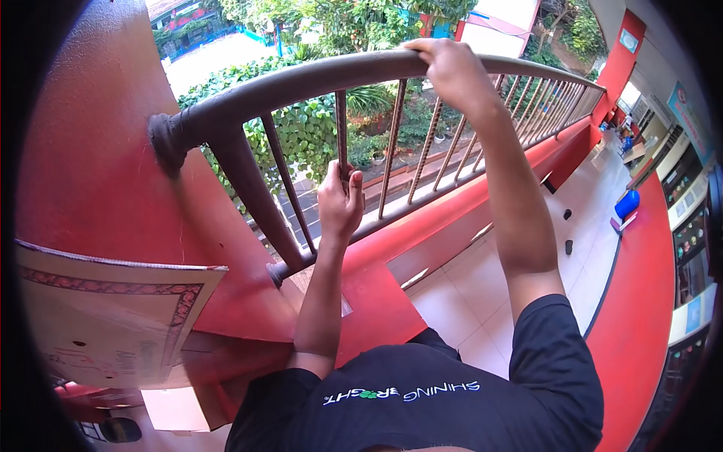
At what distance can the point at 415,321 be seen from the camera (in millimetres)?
579

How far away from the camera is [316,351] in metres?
0.367

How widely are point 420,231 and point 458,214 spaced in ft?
0.562

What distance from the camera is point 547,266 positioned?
0.754 ft

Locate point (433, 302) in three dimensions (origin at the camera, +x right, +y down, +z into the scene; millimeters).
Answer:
(514, 631, 1745)

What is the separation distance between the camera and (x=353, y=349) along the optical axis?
0.522m

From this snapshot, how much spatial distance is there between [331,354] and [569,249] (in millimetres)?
2880

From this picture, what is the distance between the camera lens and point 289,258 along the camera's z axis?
1.595ft

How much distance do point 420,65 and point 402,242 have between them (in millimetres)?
508

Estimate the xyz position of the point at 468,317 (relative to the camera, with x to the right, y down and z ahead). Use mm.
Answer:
(801, 753, 1654)

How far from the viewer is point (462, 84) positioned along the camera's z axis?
0.631ft

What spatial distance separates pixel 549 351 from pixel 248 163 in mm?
408

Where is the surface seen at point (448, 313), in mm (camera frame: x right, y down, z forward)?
(622, 712, 1683)

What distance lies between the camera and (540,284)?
22.2 cm

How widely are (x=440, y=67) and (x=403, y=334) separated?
1.869ft

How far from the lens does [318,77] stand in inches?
8.28

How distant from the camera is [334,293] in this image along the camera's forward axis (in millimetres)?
390
